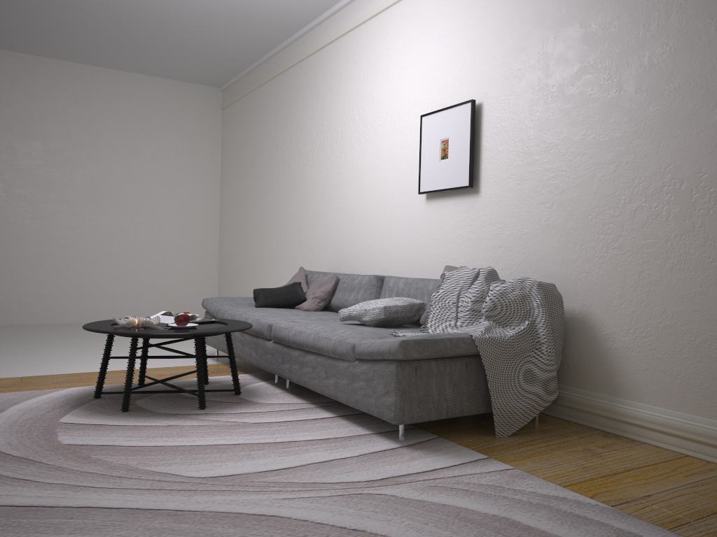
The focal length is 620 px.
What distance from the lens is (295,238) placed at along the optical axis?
21.3 ft

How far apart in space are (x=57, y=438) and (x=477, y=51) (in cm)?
331

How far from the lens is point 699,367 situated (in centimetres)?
279

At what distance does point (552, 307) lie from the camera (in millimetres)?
3295

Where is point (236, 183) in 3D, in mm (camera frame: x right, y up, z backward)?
(-1914, 1117, -8076)

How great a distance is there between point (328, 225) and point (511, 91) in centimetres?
252

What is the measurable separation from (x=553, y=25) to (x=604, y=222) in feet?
3.97

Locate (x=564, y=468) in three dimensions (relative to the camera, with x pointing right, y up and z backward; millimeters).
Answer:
(751, -831, -2578)

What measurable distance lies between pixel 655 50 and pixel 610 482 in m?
2.02

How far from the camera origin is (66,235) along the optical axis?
7622mm

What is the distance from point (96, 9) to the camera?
5.96m

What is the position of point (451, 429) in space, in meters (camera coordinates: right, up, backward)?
(0.34, -0.81, -3.14)

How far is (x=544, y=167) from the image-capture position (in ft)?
11.8

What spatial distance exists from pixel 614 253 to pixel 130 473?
2449 mm

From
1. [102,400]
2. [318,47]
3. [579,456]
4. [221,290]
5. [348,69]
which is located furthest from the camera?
[221,290]

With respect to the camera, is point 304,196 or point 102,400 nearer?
point 102,400

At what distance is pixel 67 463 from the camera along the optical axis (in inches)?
96.1

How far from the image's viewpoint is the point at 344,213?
561cm

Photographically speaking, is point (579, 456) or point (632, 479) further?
point (579, 456)

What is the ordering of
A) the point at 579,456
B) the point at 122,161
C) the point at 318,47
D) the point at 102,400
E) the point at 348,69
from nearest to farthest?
1. the point at 579,456
2. the point at 102,400
3. the point at 348,69
4. the point at 318,47
5. the point at 122,161

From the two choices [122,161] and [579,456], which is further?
[122,161]

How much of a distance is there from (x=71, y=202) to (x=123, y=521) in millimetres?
6674

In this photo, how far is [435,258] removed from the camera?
4444 millimetres
